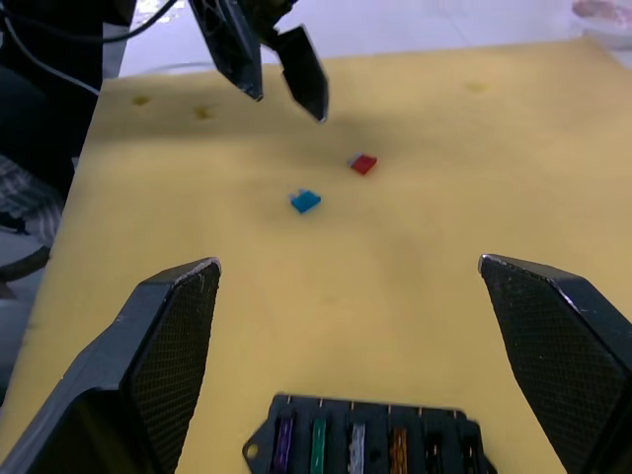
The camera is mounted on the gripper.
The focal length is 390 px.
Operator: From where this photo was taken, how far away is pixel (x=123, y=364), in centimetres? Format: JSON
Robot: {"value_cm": 5.8}
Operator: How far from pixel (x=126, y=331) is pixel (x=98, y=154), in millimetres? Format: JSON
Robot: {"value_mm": 298}
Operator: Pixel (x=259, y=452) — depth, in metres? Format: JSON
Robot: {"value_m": 0.169}
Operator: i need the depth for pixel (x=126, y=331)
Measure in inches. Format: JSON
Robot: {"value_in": 2.5}
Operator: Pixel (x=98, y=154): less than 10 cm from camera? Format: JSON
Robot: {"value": false}
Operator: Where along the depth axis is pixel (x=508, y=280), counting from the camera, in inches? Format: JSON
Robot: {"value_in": 3.6}
